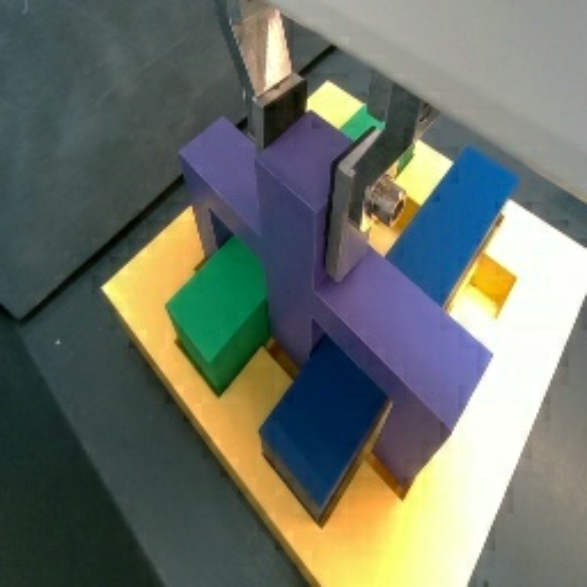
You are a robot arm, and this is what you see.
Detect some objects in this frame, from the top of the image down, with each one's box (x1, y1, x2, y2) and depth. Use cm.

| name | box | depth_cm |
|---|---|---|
| green block | [339, 105, 413, 172] | 25.0 |
| blue block | [388, 147, 518, 305] | 20.6 |
| yellow board | [103, 204, 587, 587] | 16.5 |
| green block | [165, 238, 271, 394] | 18.4 |
| blue block | [259, 337, 388, 523] | 15.8 |

